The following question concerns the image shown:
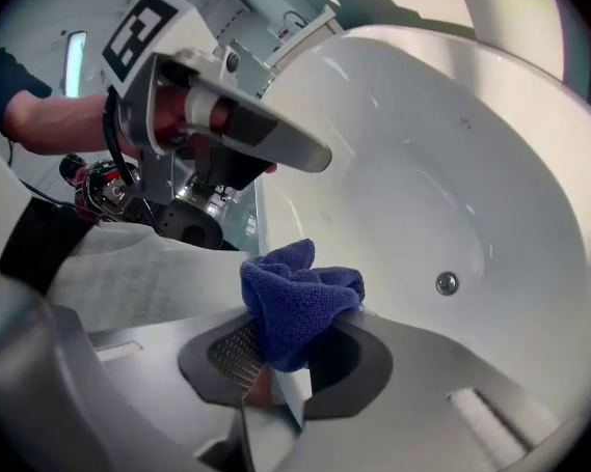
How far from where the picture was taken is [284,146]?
0.295ft

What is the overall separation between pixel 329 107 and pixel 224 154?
2.577 ft

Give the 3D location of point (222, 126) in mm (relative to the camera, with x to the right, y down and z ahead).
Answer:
(-44, -67, 78)

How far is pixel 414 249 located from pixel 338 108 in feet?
2.335

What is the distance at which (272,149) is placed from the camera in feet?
0.294

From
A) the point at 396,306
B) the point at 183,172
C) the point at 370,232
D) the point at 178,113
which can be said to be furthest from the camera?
the point at 370,232

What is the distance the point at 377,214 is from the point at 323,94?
632 millimetres

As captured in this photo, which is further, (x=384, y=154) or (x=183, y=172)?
(x=384, y=154)

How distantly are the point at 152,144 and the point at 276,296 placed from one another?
0.116 m

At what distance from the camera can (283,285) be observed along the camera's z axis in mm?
85

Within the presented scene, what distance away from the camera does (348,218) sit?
2.058 feet

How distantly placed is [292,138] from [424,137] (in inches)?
28.05

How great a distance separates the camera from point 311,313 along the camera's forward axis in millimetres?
80

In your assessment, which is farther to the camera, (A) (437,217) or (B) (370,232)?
(B) (370,232)

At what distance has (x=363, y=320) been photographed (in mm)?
74

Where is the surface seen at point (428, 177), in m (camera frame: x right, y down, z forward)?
(0.527, -0.219, 0.491)

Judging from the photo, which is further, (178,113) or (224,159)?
(224,159)

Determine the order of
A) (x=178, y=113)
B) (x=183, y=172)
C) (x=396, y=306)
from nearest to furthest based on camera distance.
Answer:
(x=178, y=113)
(x=183, y=172)
(x=396, y=306)

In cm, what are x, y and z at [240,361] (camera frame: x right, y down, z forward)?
(-3.1, 7.4, 7.7)

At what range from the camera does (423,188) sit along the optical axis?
0.497 m

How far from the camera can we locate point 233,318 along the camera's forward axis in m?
0.079

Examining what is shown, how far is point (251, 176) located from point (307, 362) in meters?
0.155

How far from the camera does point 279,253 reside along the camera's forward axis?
0.113 metres
